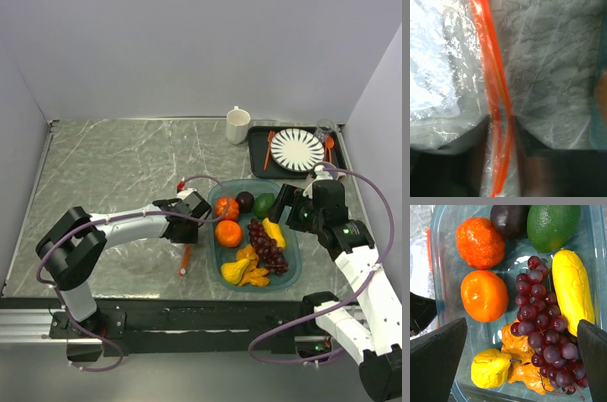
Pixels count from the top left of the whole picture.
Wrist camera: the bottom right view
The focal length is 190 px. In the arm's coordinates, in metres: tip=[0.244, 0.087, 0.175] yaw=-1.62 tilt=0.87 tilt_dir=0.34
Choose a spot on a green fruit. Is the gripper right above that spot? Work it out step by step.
Green fruit: pixel (554, 216)
Going straight down, the gripper lands at: (561, 306)
Error right in the image ≈ -0.004 m
Error up in the image ≈ 0.110 m
Image right, in the arm's axes = (cos(yaw), sin(yaw)) = (cos(-1.62), sin(-1.62)) = (-0.049, -0.999)
Image up, in the arm's axes = (-sin(yaw), cos(yaw)) = (0.999, -0.049)
Move = error right × image right + error up × image up = -0.004 × (-0.049, -0.999) + 0.110 × (0.999, -0.049) = (0.110, -0.001) m
Goal = tip + move = (0.244, 0.087) + (0.110, -0.001) = (0.354, 0.086) m
Distance to move = √(0.110² + (-0.001)²) = 0.110 m
Lined up (within 0.02 m)? 0.110 ≥ 0.02, so no
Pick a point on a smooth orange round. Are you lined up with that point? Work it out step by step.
Smooth orange round: pixel (484, 295)
Going straight down, the gripper lands at: (561, 306)
Error right in the image ≈ -0.112 m
Error up in the image ≈ 0.013 m
Image right, in the arm's axes = (cos(yaw), sin(yaw)) = (cos(-1.62), sin(-1.62)) = (-0.049, -0.999)
Image up, in the arm's axes = (-sin(yaw), cos(yaw)) = (0.999, -0.049)
Move = error right × image right + error up × image up = -0.112 × (-0.049, -0.999) + 0.013 × (0.999, -0.049) = (0.018, 0.111) m
Goal = tip + move = (0.244, 0.087) + (0.018, 0.111) = (0.262, 0.198) m
Distance to move = √(0.018² + 0.111²) = 0.112 m
Lined up (within 0.02 m)? 0.112 ≥ 0.02, so no
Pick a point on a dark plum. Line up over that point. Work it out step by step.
Dark plum: pixel (510, 214)
Going straight down, the gripper lands at: (561, 306)
Error right in the image ≈ -0.067 m
Error up in the image ≈ 0.123 m
Image right, in the arm's axes = (cos(yaw), sin(yaw)) = (cos(-1.62), sin(-1.62)) = (-0.049, -0.999)
Image up, in the arm's axes = (-sin(yaw), cos(yaw)) = (0.999, -0.049)
Move = error right × image right + error up × image up = -0.067 × (-0.049, -0.999) + 0.123 × (0.999, -0.049) = (0.126, 0.061) m
Goal = tip + move = (0.244, 0.087) + (0.126, 0.061) = (0.370, 0.148) m
Distance to move = √(0.126² + 0.061²) = 0.140 m
Lined up already (within 0.02 m)? 0.140 ≥ 0.02, so no
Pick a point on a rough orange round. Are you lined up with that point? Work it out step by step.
Rough orange round: pixel (479, 242)
Going straight down, the gripper lands at: (561, 306)
Error right in the image ≈ -0.116 m
Error up in the image ≈ 0.089 m
Image right, in the arm's axes = (cos(yaw), sin(yaw)) = (cos(-1.62), sin(-1.62)) = (-0.049, -0.999)
Image up, in the arm's axes = (-sin(yaw), cos(yaw)) = (0.999, -0.049)
Move = error right × image right + error up × image up = -0.116 × (-0.049, -0.999) + 0.089 × (0.999, -0.049) = (0.095, 0.112) m
Goal = tip + move = (0.244, 0.087) + (0.095, 0.112) = (0.339, 0.199) m
Distance to move = √(0.095² + 0.112²) = 0.147 m
Lined up (within 0.02 m)? 0.147 ≥ 0.02, so no
